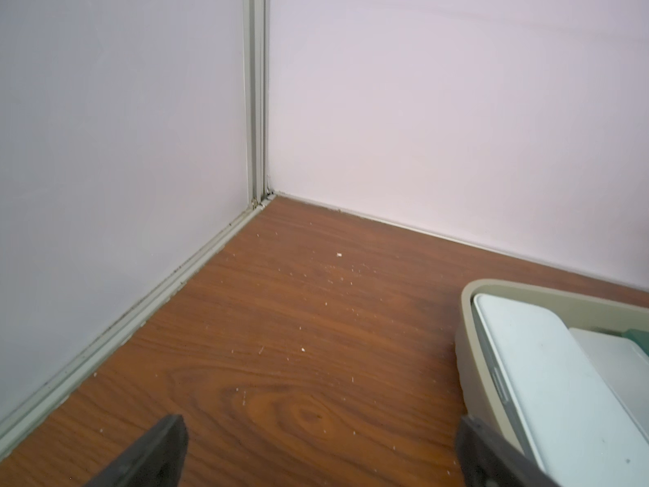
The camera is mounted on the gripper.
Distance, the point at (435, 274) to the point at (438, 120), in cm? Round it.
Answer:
around 25 cm
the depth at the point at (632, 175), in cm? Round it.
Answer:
around 44 cm
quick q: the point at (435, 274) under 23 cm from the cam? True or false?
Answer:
false
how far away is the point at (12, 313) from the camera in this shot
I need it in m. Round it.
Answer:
around 0.22 m
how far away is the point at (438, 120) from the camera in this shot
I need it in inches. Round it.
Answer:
around 19 in
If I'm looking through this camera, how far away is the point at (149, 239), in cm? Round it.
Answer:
around 34 cm
